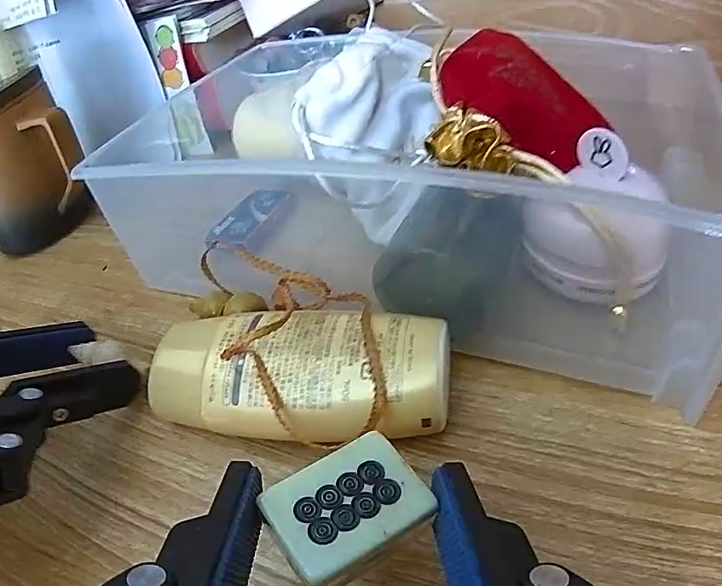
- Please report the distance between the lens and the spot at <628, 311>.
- roughly 13.4 cm
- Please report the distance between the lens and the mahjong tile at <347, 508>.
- roughly 10.2 cm
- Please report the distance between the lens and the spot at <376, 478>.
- roughly 10.7 cm
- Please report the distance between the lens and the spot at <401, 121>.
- roughly 22.2 cm
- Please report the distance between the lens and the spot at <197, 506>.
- roughly 15.5 cm
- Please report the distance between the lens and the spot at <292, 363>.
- roughly 16.2 cm
